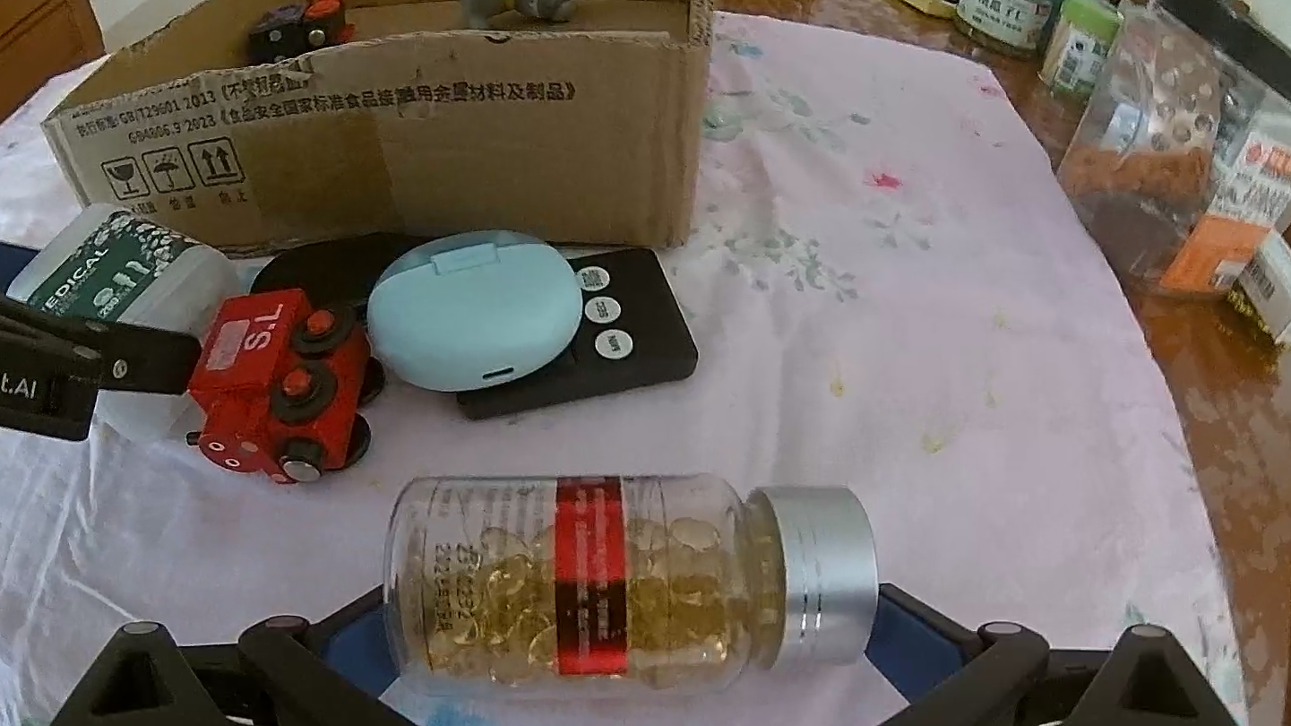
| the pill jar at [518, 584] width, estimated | 4.1 centimeters. |
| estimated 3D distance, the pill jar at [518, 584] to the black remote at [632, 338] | 9.8 centimeters. |
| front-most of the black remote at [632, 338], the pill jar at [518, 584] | The pill jar. |
